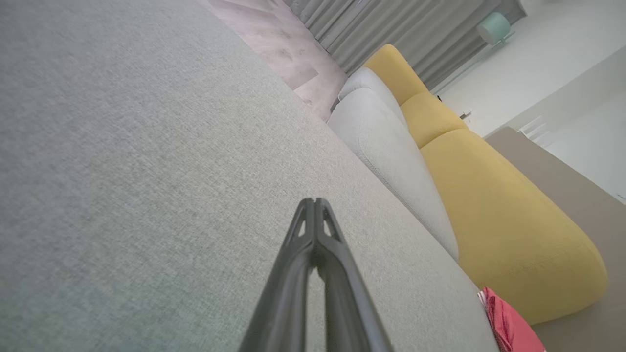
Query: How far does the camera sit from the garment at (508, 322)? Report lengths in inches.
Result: 16.9 in
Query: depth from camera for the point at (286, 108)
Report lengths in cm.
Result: 32.6 cm
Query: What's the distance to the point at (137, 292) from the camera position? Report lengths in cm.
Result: 10.5 cm
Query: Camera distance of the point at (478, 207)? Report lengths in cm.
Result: 93.6 cm
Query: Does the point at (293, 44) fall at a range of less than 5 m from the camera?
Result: yes
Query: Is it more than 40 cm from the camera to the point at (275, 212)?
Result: no
